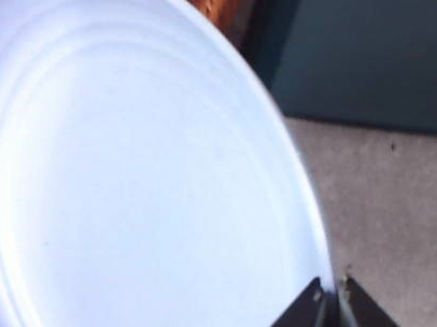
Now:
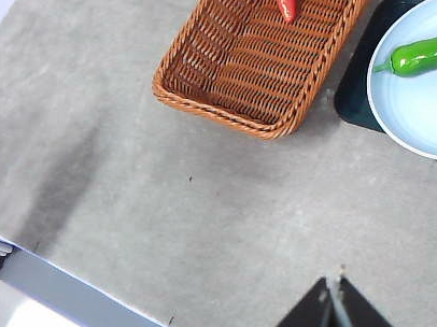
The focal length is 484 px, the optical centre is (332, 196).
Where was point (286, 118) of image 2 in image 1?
hidden
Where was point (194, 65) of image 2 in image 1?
hidden
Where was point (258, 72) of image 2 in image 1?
hidden
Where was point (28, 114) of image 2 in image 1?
out of view
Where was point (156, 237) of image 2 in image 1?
hidden
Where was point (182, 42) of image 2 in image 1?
hidden
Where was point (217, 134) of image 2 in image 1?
hidden
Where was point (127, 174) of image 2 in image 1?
hidden
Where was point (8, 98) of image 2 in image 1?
out of view
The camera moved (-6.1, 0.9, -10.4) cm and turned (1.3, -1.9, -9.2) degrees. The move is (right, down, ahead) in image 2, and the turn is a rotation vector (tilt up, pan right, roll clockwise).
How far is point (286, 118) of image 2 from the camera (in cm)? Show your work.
Match in image 1: hidden, so can't triangulate
Depth by eye ≈ 46.9 cm
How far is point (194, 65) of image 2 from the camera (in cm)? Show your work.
Match in image 1: hidden, so can't triangulate
Depth by eye ≈ 56.9 cm
